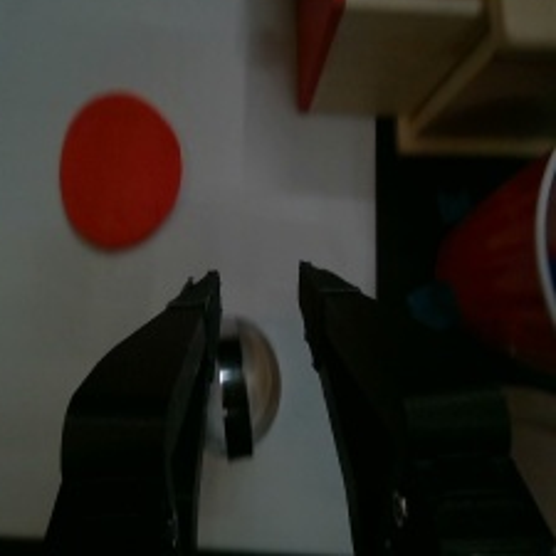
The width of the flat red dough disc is 8.0 cm.
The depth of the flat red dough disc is 25.8 cm.
